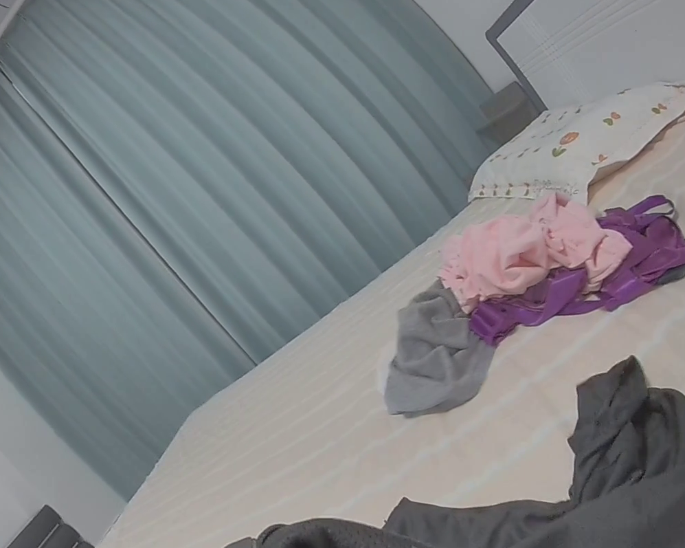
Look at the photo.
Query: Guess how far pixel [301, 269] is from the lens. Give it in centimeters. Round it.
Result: About 168 centimeters.
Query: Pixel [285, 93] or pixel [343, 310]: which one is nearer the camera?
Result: Pixel [343, 310].
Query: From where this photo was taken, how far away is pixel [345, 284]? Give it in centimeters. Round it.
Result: About 170 centimeters.
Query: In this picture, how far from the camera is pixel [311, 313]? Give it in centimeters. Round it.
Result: About 172 centimeters.
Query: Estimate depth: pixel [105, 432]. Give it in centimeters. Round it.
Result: About 183 centimeters.
